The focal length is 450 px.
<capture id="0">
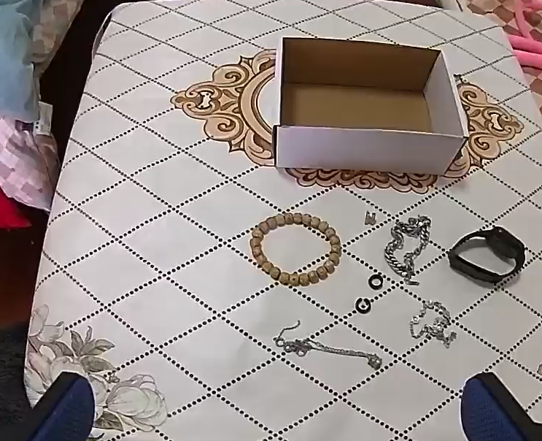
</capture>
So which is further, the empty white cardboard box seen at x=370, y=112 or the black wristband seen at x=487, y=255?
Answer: The empty white cardboard box.
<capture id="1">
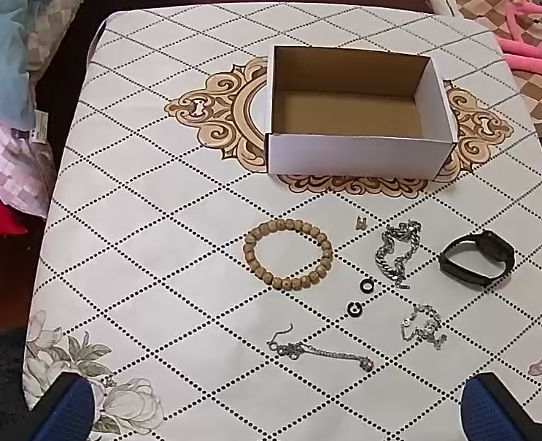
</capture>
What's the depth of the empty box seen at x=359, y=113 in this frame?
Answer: 494mm.
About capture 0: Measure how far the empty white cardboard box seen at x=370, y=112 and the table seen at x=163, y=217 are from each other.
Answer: 250mm.
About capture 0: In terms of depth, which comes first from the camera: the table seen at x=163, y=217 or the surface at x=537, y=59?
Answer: The table seen at x=163, y=217.
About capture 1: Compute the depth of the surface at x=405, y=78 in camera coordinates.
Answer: 481mm.
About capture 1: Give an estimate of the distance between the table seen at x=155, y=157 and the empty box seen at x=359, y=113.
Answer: 233mm.
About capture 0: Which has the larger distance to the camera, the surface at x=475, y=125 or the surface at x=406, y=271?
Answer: The surface at x=475, y=125.
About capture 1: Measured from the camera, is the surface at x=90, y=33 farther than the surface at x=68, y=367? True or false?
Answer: True.
